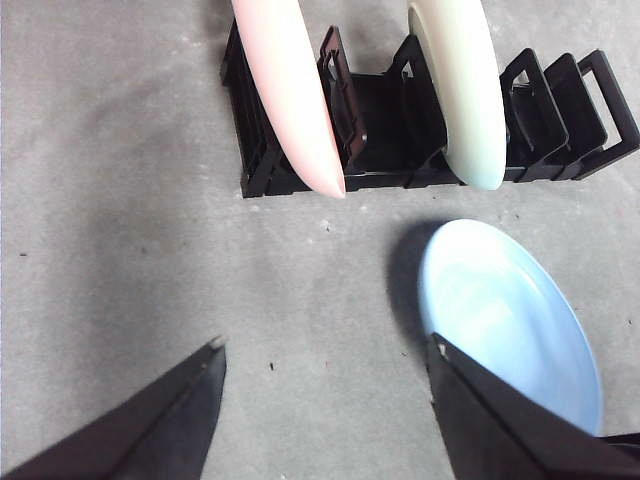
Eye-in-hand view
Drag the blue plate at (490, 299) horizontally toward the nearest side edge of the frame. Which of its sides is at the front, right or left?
Right.
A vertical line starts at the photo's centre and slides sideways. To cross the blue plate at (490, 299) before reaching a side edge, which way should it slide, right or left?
Right.
